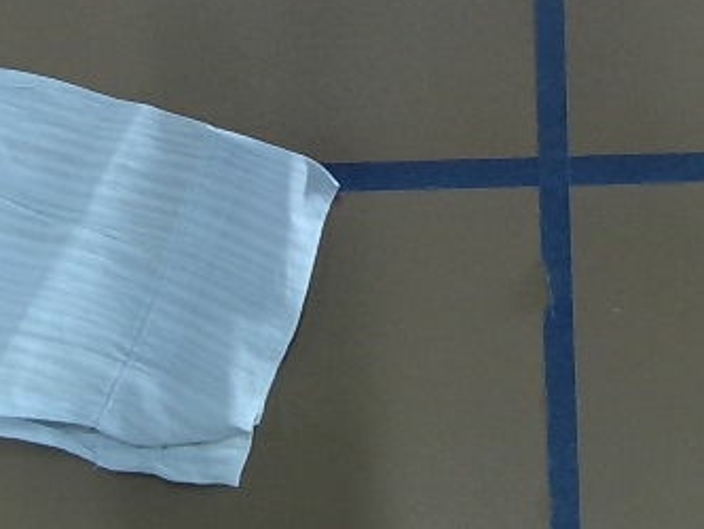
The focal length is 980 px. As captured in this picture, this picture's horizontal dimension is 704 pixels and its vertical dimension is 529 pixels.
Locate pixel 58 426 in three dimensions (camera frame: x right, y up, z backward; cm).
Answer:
(-10.1, -5.6, -33.9)

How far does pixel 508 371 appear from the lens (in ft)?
1.091

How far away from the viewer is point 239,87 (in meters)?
0.337

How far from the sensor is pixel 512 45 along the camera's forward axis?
331 mm

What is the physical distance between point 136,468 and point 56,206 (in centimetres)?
9.5

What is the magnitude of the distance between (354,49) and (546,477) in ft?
0.517

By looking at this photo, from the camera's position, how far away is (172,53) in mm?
338

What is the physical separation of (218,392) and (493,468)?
0.313ft

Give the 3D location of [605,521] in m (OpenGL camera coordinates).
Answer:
(0.083, -0.084, -0.332)

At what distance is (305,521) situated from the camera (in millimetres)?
338

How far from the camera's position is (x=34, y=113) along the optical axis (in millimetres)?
340

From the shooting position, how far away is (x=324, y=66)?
33.5cm

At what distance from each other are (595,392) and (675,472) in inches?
1.43

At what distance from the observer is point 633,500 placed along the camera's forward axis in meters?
0.331

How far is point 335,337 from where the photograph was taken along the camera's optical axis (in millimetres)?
337

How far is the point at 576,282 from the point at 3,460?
8.15 inches

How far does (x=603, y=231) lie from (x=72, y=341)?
0.605ft

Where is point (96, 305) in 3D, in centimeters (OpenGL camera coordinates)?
(-8.8, -1.4, -33.7)
